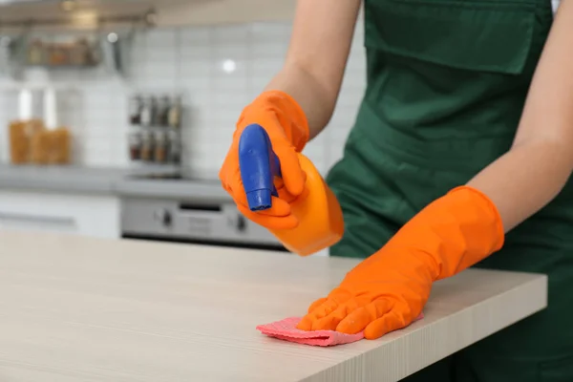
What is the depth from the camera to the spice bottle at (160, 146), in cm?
319.9
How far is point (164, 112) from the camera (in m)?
3.19
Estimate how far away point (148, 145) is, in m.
3.22
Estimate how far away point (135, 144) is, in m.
3.23
